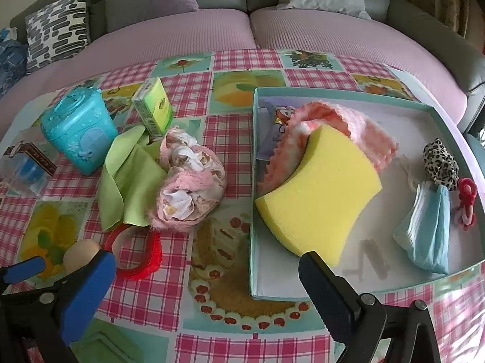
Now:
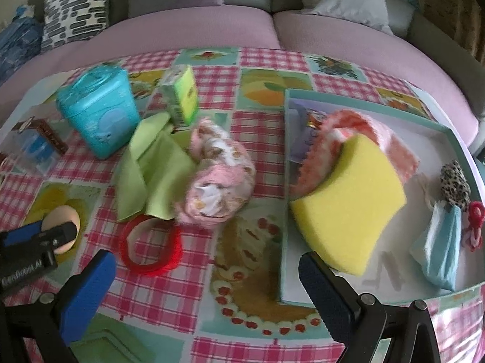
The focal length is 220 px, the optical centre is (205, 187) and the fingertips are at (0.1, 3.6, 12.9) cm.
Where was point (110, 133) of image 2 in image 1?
[91, 151]
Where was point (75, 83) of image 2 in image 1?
[56, 106]
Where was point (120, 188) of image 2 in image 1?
[101, 201]
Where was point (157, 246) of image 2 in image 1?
[139, 251]
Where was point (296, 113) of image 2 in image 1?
[266, 111]
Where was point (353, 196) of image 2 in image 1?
[318, 188]
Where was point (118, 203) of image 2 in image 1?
[101, 215]
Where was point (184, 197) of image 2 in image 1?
[155, 204]
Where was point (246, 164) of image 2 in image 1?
[216, 168]
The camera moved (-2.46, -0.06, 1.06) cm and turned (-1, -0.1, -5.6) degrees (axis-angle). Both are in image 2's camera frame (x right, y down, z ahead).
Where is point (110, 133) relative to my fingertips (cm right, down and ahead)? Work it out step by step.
Same point in image 1: (91, 151)
Lens distortion: too large to triangulate
Depth by eye: about 22.3 cm
Right of the camera: about -10.5 cm
Down from the camera: about -6.0 cm
From the fingertips = (right, down, depth) - fingertips = (-10.5, -6.0, 22.3) - (0.1, 3.6, 12.9) = (-10.6, -9.6, 9.4) cm
Would closing now pinch that exact spot? no
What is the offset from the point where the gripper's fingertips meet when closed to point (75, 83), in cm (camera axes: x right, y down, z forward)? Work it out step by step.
Same point in image 1: (56, 106)
Lens distortion: too large to triangulate
Depth by eye: about 20.0 cm
Right of the camera: about -14.9 cm
Down from the camera: about -12.0 cm
From the fingertips = (right, down, depth) - fingertips = (-14.9, -12.0, 20.0) - (0.1, 3.6, 12.9) = (-15.0, -15.6, 7.1) cm
Would closing now pinch that exact spot? no
